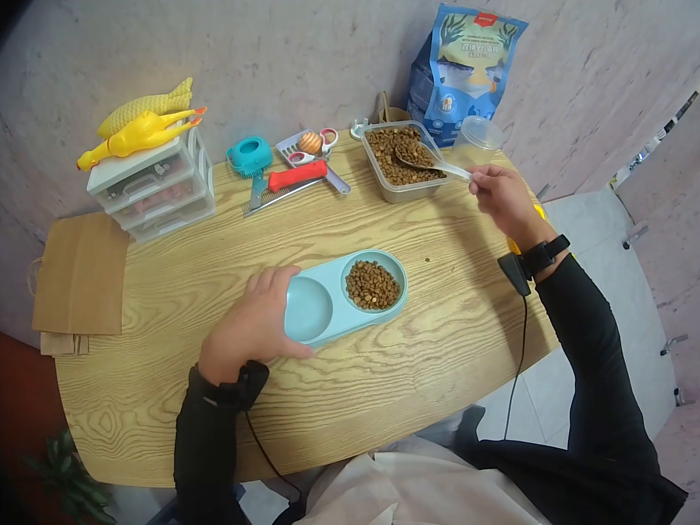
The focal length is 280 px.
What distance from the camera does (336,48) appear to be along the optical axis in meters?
0.393

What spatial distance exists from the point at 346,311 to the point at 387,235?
0.521ft

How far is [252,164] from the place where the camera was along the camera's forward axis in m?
0.495

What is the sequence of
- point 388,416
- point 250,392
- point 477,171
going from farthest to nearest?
point 477,171, point 388,416, point 250,392

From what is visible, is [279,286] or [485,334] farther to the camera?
[485,334]

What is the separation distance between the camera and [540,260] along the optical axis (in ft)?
1.096

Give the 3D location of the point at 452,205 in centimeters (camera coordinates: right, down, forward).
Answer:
(19.6, -11.0, 50.8)

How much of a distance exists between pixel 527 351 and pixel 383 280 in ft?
0.941

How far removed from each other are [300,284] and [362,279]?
0.306 feet

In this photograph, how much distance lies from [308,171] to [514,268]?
383 millimetres

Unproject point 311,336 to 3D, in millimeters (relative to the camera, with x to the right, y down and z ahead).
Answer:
(-57, 106, 395)

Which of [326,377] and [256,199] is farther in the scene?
[256,199]

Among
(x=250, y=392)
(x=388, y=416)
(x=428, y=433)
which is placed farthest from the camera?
(x=428, y=433)

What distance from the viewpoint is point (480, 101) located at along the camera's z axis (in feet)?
1.529

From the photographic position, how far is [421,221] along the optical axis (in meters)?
0.493

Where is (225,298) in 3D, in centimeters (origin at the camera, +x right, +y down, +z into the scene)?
(-20.7, 6.0, 43.1)

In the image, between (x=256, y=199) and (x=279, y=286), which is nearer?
(x=279, y=286)

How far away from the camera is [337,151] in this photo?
0.555 m

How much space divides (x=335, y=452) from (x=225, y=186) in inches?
20.26

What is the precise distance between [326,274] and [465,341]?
24.3 centimetres

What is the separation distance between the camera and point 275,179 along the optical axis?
49.3 cm

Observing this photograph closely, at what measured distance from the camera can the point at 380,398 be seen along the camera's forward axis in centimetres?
37.9

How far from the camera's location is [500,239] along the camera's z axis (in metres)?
0.494
